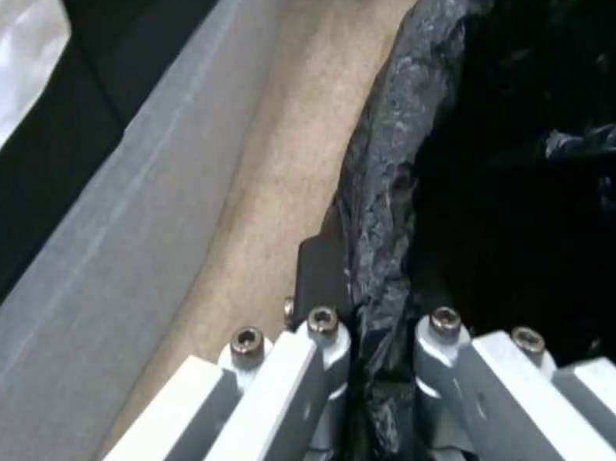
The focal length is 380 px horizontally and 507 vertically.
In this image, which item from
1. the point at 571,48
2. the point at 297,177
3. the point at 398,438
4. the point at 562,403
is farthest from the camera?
the point at 297,177

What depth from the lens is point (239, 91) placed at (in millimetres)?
598

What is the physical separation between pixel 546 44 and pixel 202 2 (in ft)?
1.525

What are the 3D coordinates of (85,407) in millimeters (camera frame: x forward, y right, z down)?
(402, -232, 138)

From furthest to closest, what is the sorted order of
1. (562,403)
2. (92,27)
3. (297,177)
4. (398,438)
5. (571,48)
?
(297,177) → (92,27) → (571,48) → (398,438) → (562,403)

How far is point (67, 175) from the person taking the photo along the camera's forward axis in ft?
1.206

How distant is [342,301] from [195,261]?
0.462 m

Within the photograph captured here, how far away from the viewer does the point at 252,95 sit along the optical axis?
25.60 inches

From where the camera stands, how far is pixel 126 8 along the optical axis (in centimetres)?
39.0

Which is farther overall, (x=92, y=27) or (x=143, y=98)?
(x=143, y=98)

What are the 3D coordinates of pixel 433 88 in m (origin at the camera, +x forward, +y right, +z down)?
(0.108, 0.036, -0.031)

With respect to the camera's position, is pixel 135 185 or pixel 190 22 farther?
pixel 190 22

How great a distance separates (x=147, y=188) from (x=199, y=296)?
0.148 meters

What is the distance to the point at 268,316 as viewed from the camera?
495 mm

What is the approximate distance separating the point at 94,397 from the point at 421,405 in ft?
1.381

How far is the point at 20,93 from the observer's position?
0.865ft

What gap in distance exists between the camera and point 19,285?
34.1 cm

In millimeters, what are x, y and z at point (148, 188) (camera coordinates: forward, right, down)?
(420, -173, -35)

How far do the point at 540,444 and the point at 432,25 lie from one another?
0.090 m

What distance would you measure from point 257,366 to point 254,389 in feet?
0.046

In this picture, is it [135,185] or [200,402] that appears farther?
[135,185]

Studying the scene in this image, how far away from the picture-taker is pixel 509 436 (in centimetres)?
6.9

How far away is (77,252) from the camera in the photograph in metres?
0.363
